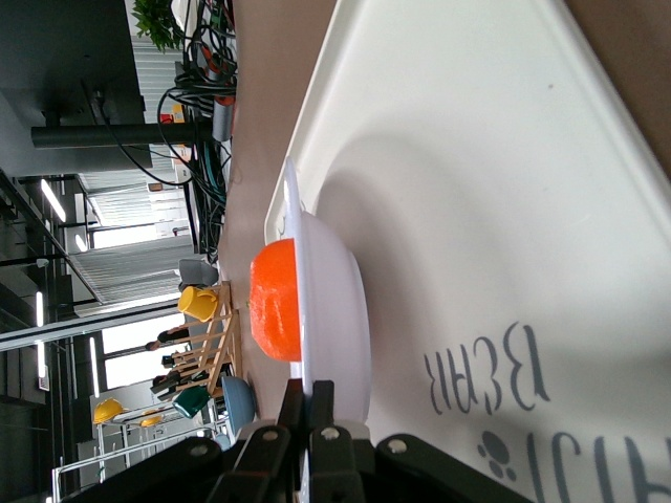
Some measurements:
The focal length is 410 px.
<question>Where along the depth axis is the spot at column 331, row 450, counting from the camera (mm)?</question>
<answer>109 mm.</answer>
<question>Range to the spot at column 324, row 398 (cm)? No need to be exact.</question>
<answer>14 cm.</answer>
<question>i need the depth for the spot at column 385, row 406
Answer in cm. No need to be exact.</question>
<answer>26 cm.</answer>
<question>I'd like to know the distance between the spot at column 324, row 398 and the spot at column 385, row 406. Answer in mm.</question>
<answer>128 mm.</answer>
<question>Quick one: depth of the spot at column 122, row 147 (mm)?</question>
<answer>811 mm.</answer>
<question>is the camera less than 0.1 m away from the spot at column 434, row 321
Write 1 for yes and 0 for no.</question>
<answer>0</answer>
